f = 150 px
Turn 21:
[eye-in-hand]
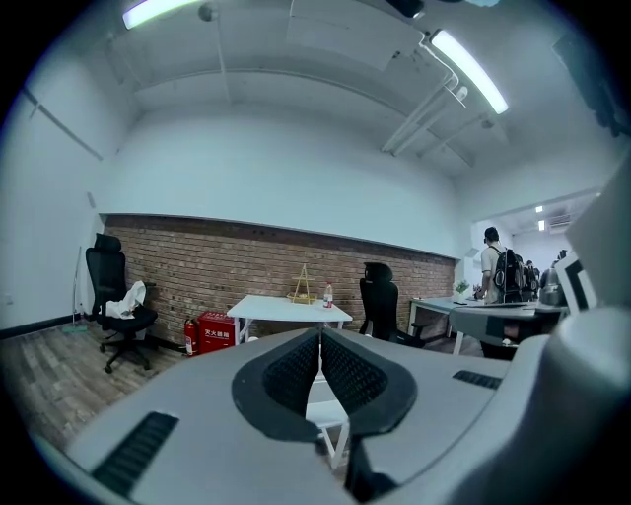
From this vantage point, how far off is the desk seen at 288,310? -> Around 3.2 feet.
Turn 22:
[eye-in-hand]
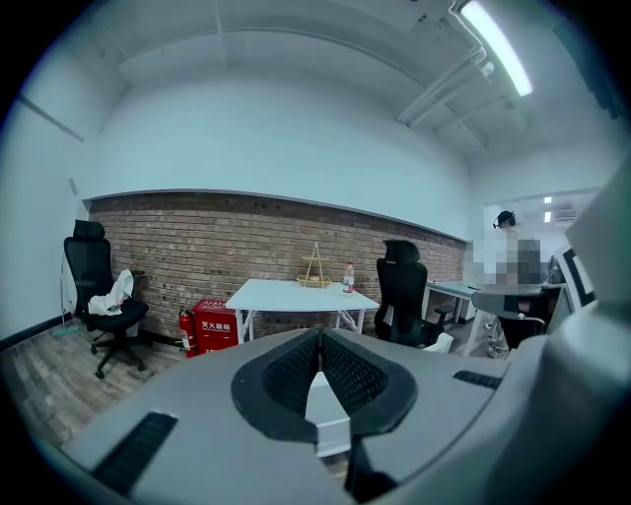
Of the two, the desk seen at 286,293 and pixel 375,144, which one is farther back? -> Looks like pixel 375,144.
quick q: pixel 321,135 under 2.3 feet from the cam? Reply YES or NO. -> NO.
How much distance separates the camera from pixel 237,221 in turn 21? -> Around 4.1 feet.
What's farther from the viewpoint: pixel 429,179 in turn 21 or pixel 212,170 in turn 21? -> That's pixel 429,179 in turn 21.
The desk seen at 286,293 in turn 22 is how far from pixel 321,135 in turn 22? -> About 4.4 feet apart.
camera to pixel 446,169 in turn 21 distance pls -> It's about 6.7 feet away.
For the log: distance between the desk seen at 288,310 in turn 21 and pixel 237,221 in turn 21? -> Approximately 3.0 feet.
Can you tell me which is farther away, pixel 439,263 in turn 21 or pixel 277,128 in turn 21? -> Pixel 439,263 in turn 21 is deeper.
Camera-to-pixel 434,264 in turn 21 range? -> Close to 6.5 feet.
